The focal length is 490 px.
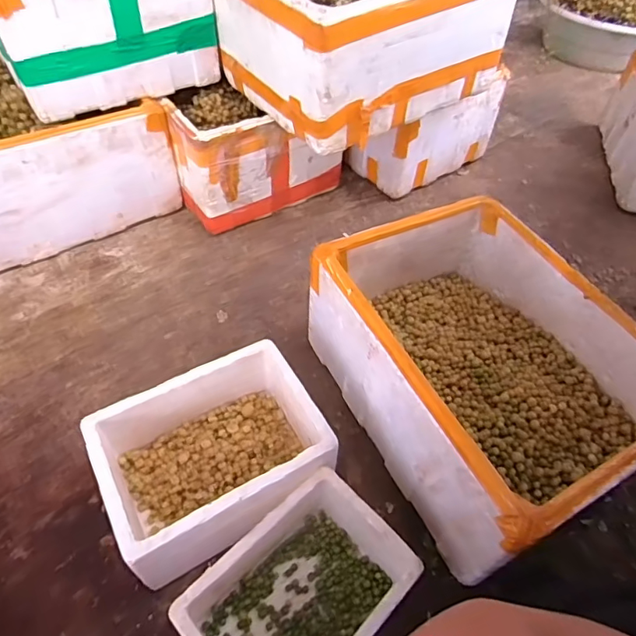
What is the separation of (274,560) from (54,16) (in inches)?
42.10

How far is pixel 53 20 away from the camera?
957 mm

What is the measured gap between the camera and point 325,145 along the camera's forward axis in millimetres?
1053

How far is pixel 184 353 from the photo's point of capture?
3.555 feet

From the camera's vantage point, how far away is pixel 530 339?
0.973 metres

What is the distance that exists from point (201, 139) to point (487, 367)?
30.60 inches

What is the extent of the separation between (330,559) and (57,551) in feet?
1.443

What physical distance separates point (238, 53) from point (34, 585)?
110.1 centimetres

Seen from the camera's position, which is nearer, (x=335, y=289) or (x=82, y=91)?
(x=335, y=289)

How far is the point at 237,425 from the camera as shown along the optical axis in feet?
3.041

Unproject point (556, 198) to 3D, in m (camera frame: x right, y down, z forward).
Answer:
(0.760, -0.382, 1.506)

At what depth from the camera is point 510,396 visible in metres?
0.846

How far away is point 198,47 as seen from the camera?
1137 millimetres

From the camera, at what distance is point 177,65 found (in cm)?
114.0

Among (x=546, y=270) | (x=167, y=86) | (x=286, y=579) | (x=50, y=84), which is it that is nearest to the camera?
(x=286, y=579)

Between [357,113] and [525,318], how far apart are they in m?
0.563

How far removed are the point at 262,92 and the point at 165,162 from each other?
301mm

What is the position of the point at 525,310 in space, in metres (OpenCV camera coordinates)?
(0.447, -0.015, 1.031)

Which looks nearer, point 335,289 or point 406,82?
point 335,289

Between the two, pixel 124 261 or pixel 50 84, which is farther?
pixel 124 261

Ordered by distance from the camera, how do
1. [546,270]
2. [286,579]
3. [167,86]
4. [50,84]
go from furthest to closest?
[167,86] → [50,84] → [546,270] → [286,579]

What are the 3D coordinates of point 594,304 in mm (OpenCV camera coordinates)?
(504, -24, 863)

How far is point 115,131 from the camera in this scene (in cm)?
111.5
